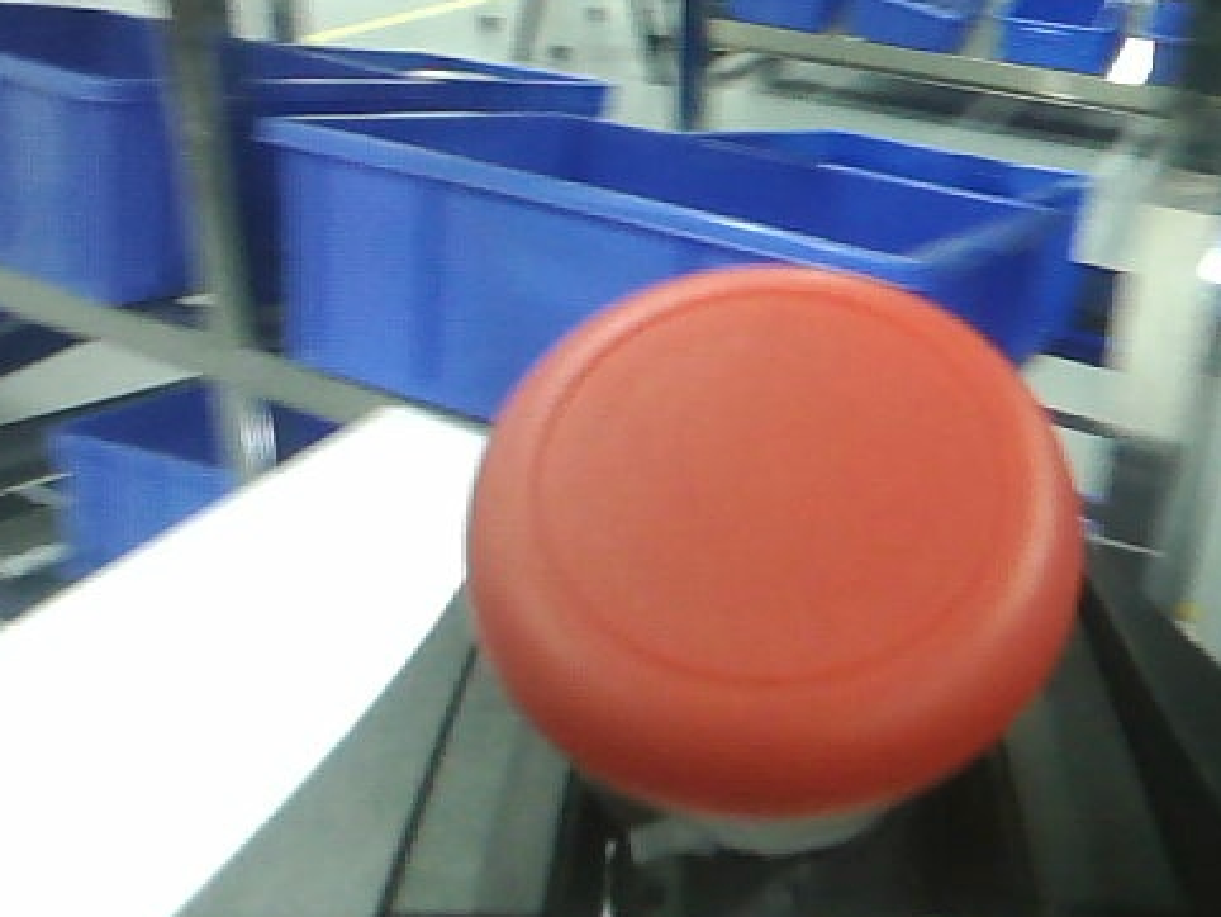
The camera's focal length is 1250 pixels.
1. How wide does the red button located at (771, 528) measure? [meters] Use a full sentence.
The red button located at (771, 528) has a width of 0.038 m.
